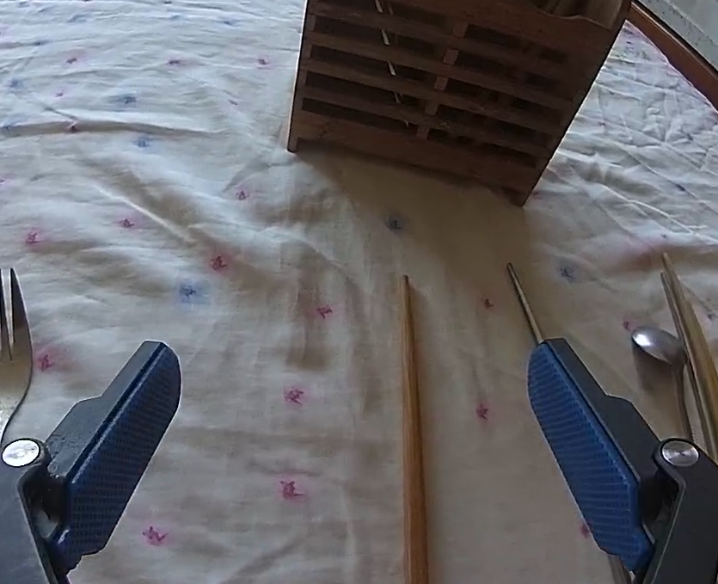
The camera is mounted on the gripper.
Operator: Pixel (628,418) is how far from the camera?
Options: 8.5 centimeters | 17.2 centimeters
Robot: 8.5 centimeters
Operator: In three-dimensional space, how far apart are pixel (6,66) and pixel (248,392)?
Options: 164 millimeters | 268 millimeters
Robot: 268 millimeters
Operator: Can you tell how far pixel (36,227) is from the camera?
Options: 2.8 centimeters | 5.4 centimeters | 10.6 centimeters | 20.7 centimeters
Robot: 20.7 centimeters
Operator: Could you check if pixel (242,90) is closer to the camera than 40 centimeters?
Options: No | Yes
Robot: Yes
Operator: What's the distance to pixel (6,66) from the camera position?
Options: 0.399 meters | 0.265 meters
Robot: 0.265 meters
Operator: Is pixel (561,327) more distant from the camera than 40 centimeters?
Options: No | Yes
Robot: No
